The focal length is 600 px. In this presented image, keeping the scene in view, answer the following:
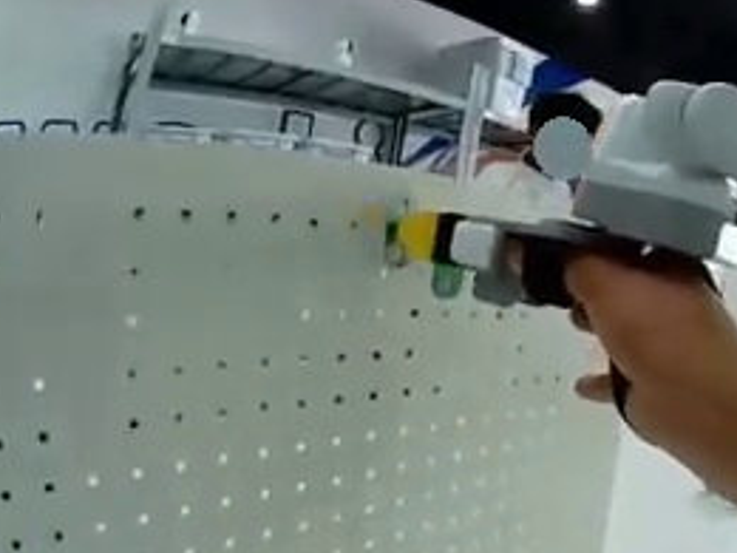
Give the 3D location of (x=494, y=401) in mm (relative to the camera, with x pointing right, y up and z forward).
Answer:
(94, -93, 434)

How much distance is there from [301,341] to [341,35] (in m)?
2.959

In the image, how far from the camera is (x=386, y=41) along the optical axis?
3.150m

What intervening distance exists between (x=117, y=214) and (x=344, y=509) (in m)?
0.227

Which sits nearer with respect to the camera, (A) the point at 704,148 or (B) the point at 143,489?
(A) the point at 704,148

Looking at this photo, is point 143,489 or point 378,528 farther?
point 378,528

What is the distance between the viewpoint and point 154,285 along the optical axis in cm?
29.7

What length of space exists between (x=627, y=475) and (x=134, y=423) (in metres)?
0.836

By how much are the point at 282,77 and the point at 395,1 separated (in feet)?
3.332

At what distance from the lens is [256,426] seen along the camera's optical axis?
332 mm

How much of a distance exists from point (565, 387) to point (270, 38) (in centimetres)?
273.7

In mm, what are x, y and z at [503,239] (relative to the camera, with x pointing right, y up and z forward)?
(59, 17, 264)

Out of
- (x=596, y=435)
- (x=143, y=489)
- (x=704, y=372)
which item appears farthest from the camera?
(x=596, y=435)

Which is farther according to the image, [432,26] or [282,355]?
[432,26]

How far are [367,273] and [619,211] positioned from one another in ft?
0.573

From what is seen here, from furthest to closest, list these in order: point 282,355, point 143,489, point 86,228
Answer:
point 282,355 > point 143,489 > point 86,228

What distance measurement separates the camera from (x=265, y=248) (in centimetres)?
32.9

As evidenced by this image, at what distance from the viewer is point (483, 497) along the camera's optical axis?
0.436 meters

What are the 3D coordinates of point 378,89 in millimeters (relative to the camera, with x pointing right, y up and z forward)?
(-6, 846, 2657)

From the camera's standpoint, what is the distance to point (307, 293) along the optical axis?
346mm

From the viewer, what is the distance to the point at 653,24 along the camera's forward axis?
3.475 metres

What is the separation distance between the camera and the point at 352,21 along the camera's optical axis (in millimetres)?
3025

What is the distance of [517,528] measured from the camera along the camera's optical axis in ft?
1.519
